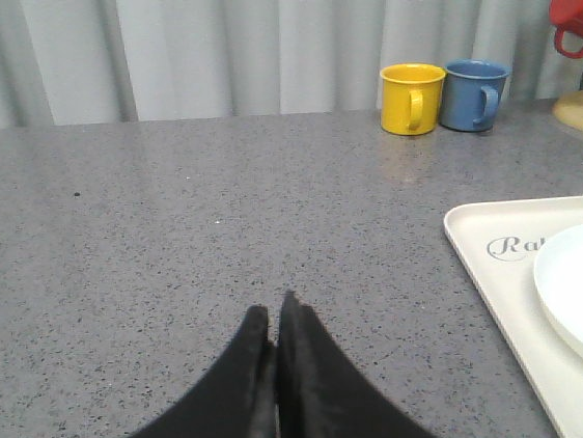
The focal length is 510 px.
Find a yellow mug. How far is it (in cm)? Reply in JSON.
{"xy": [412, 85], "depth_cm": 58.4}
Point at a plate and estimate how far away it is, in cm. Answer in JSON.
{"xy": [574, 267], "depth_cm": 37.7}
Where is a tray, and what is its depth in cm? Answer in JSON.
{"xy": [497, 238], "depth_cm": 42.4}
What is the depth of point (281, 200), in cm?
50.0
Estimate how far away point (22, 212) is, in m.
0.503
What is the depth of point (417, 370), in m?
0.313
